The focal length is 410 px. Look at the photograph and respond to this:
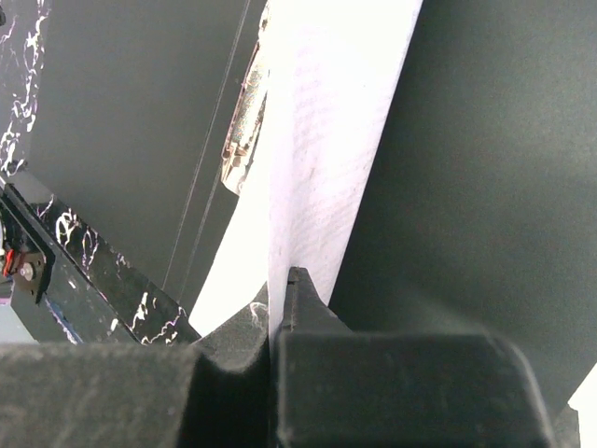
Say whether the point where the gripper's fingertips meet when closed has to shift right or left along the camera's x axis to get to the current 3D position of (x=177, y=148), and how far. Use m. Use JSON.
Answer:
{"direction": "left", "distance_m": 0.085}

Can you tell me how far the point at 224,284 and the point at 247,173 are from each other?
0.264 feet

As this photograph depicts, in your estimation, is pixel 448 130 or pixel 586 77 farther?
pixel 448 130

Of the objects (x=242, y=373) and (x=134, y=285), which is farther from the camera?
(x=134, y=285)

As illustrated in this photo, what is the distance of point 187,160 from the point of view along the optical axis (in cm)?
29.6

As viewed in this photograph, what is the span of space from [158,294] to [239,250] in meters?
0.099

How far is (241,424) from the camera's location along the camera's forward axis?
2.17 inches

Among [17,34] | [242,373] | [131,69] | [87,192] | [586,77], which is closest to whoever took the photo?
[242,373]

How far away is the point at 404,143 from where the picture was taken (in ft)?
0.682

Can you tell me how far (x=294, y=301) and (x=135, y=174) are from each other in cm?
26.9

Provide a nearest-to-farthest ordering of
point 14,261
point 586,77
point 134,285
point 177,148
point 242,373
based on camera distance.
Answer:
point 242,373 < point 586,77 < point 177,148 < point 134,285 < point 14,261

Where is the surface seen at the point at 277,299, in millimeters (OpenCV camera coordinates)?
(-5, 20, 106)

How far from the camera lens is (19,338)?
47.9 cm

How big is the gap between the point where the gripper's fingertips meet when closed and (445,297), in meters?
0.097

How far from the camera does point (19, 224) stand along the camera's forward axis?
1.459 ft

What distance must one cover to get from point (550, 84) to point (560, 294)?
0.092m

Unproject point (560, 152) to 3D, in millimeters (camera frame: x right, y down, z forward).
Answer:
(113, -31, 171)

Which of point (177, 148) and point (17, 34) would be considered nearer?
point (177, 148)

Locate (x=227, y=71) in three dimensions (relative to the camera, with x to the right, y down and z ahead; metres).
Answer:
(-0.047, -0.100, 0.268)

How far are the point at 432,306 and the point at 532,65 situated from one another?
4.78 inches

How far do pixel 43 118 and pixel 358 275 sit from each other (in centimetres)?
36.3

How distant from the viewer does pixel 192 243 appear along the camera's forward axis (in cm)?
30.0

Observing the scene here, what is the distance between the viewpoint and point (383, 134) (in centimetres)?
21.3

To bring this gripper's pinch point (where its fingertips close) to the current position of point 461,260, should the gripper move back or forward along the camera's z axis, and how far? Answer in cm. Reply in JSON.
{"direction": "forward", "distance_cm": 4.8}

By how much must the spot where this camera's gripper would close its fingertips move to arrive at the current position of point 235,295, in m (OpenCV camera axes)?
(-0.040, 0.030, 0.132)

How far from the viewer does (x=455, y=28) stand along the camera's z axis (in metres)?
0.189

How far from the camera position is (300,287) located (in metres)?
0.117
